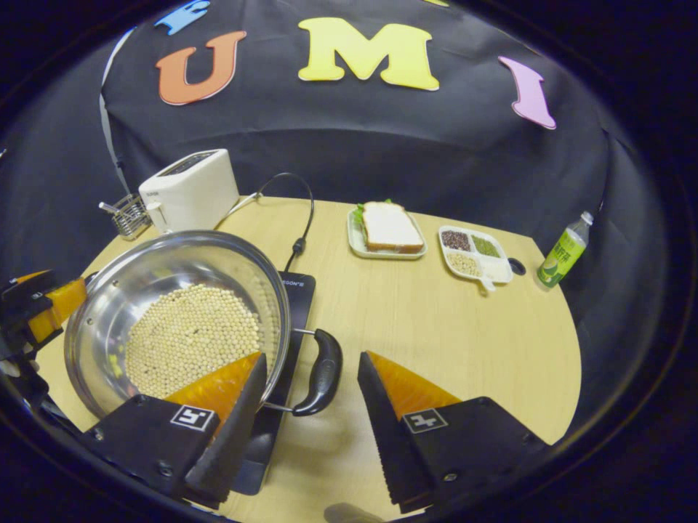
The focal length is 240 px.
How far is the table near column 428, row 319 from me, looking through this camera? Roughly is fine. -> 34 centimeters
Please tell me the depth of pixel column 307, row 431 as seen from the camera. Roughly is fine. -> 20 centimeters
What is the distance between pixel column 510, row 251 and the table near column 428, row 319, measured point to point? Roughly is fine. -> 35 centimeters
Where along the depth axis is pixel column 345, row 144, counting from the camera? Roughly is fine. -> 55 centimeters
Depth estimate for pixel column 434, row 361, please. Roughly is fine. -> 29 centimeters
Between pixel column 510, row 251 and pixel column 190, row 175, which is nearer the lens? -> pixel column 190, row 175
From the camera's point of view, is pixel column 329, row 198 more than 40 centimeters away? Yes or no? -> yes
